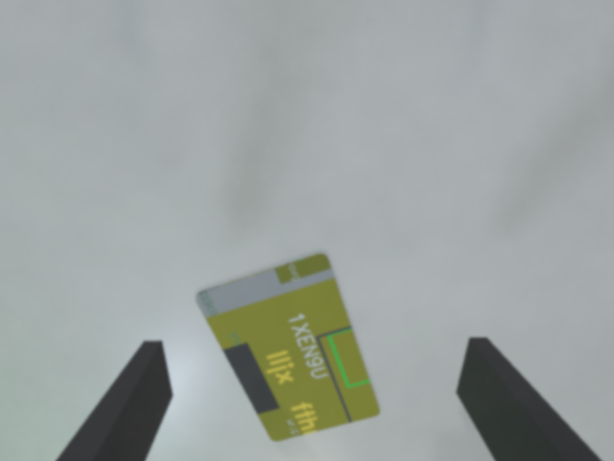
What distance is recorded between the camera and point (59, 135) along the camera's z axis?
0.110 m

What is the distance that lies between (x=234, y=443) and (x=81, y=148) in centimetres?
14.2

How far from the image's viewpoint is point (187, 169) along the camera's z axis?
4.51 inches

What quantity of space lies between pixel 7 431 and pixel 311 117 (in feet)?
0.643

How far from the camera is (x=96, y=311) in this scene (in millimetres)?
130

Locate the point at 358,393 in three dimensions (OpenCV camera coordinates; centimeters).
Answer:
(2.3, 7.3, 14.6)

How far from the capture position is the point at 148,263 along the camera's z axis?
12.5 centimetres

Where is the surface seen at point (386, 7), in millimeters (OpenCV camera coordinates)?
(22, -62, 103)

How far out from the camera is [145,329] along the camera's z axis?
0.438ft

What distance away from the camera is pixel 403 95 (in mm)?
110

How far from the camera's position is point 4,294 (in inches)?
4.98

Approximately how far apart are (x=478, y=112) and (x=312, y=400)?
0.129m

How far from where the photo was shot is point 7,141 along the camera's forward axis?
110mm

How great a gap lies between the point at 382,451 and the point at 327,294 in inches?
3.70

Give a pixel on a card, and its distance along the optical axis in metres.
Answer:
(291,347), 0.137 metres
